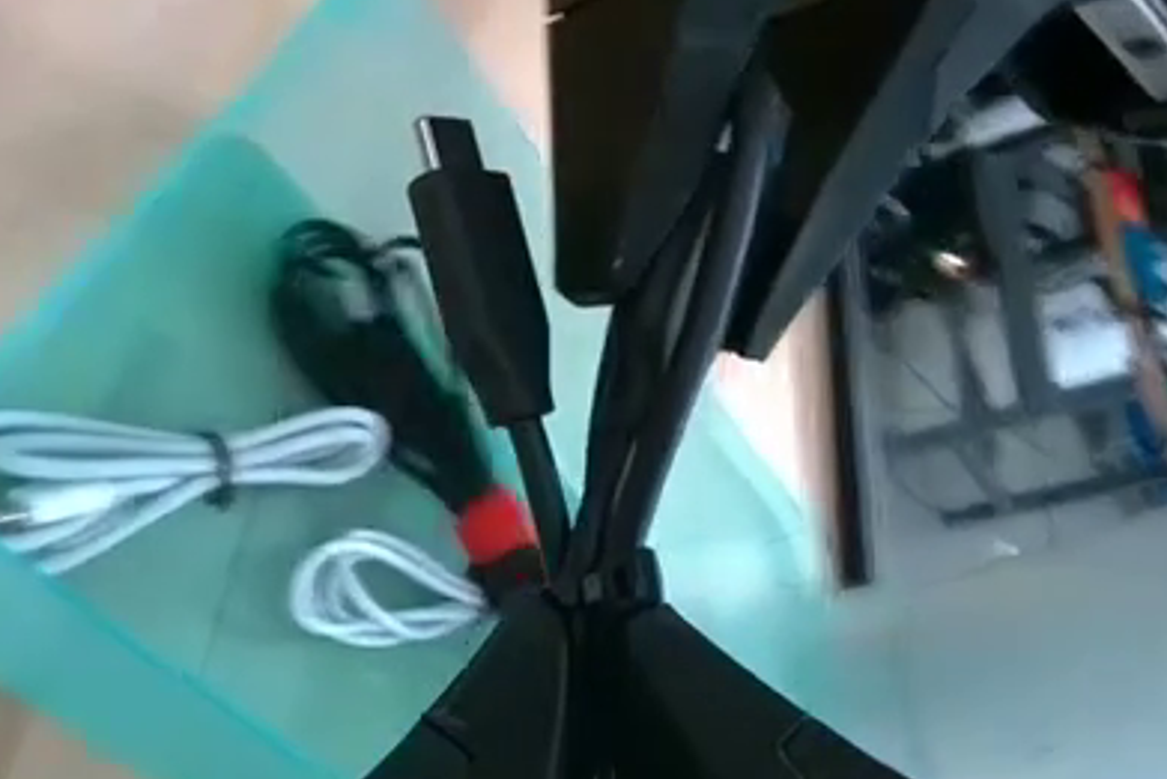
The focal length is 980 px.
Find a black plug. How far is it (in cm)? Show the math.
Position in the image: (473, 237)
Edge pixels: (434, 281), (529, 255)
Span in pixels = √((529 - 434)² + (281 - 255)²) = 98 px
Real span ≈ 1.2 cm
Depth = focal length · real span / span in pixels = 980 · 1.2 / 98 = 12.0 cm
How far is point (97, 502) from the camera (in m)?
0.197
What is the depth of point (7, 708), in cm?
19.2
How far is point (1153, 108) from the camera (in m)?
0.165
